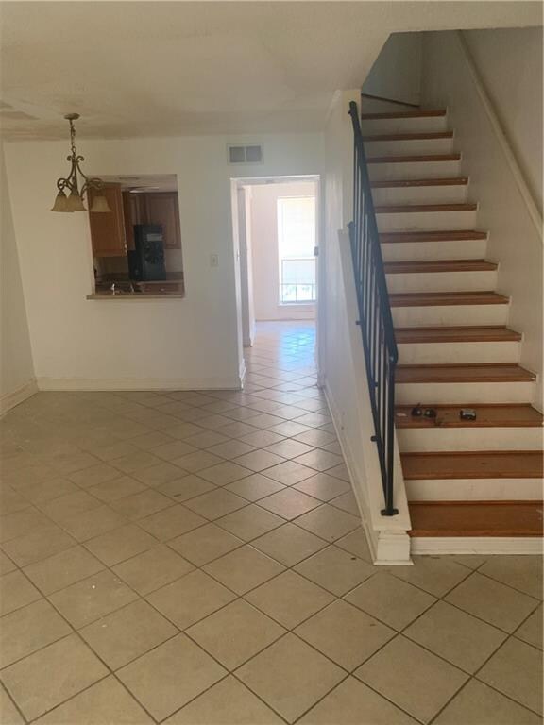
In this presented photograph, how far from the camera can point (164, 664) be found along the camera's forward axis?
5.93 feet

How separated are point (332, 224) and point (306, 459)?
1.77 meters

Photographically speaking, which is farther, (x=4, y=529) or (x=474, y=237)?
(x=474, y=237)

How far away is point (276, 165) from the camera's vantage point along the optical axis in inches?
181

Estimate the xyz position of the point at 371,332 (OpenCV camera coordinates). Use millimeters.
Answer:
(536, -160, 2809)

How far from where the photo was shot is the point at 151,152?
4.65 m

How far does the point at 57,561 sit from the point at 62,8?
2.31 metres

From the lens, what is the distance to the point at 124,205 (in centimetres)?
701

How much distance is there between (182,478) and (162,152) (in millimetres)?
2979

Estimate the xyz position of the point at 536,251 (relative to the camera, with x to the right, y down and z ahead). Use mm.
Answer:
(1403, -588, 2764)

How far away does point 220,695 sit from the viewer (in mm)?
1676

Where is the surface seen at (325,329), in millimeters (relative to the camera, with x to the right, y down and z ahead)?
(495, -302, 4840)

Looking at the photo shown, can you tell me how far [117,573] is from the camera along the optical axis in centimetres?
232

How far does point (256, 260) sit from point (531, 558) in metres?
6.89

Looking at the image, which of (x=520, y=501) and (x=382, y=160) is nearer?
(x=520, y=501)

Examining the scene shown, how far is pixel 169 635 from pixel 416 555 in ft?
3.69

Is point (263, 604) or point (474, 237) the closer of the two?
point (263, 604)

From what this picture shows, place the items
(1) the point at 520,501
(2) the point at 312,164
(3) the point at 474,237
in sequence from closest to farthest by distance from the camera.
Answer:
(1) the point at 520,501 → (3) the point at 474,237 → (2) the point at 312,164

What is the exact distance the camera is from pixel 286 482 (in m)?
3.12

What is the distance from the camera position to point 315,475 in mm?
3207

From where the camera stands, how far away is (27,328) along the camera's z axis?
16.6 ft

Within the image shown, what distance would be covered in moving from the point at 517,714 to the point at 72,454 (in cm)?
301

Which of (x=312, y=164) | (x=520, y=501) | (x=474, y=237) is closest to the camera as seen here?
(x=520, y=501)
